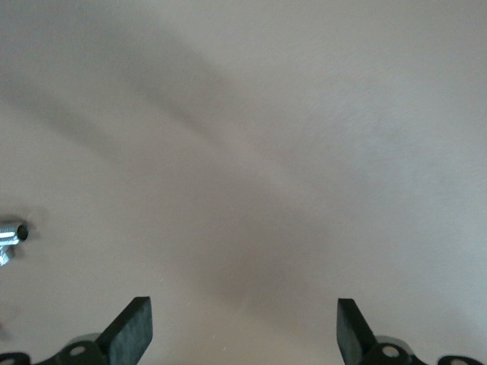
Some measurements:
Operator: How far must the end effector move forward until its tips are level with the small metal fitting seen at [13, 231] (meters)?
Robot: The approach depth from the fingertips to the small metal fitting seen at [13, 231] is about 0.10 meters.
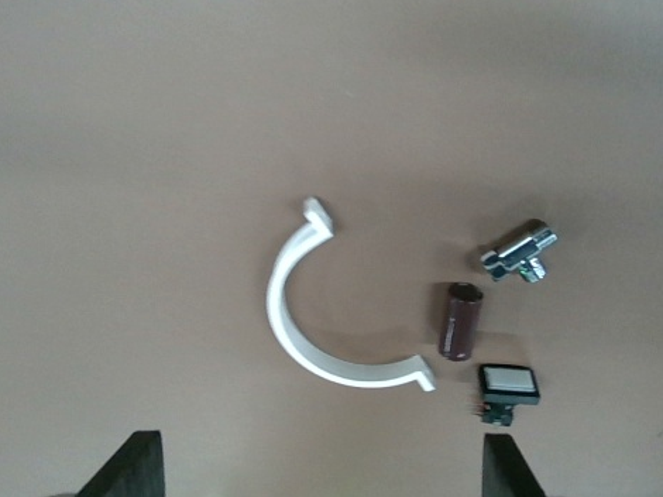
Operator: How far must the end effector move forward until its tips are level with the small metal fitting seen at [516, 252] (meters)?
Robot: The approach depth from the fingertips to the small metal fitting seen at [516, 252] is about 0.26 meters.
